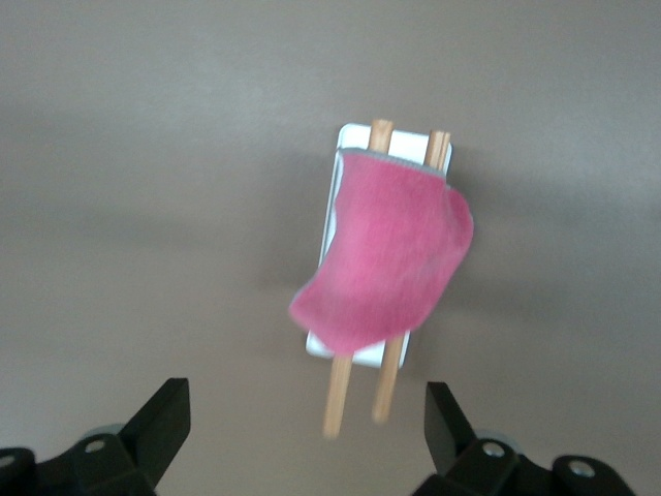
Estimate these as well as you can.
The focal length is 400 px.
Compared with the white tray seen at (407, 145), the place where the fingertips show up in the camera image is lower.
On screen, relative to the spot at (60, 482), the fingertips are higher.
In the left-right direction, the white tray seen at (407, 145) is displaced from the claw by 79 millimetres to the right.
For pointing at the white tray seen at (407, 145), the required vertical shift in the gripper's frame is up.
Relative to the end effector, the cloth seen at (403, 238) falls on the right.
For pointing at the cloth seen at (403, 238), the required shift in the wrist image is up.
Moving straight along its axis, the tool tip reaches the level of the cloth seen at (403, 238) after 118 millimetres.
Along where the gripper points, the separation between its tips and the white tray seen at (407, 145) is 222 millimetres.
